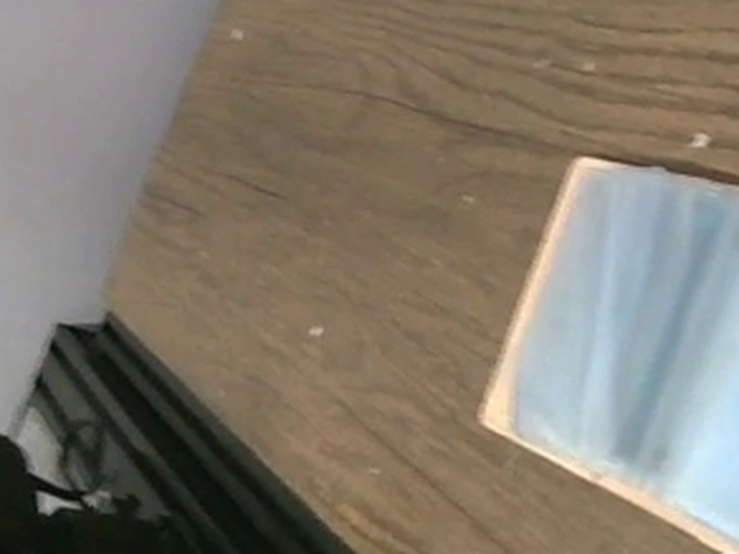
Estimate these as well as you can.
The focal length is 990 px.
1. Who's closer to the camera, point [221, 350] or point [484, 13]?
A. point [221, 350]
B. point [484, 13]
B
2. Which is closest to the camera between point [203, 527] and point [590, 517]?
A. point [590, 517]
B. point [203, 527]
A
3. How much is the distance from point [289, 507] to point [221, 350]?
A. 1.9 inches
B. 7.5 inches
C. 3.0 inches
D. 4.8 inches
D
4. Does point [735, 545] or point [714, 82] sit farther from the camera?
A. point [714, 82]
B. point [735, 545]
A
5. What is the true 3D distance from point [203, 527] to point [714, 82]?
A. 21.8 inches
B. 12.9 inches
B
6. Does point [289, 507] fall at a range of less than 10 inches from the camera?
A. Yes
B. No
B
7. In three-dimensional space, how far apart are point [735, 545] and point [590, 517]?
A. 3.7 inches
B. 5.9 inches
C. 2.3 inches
C
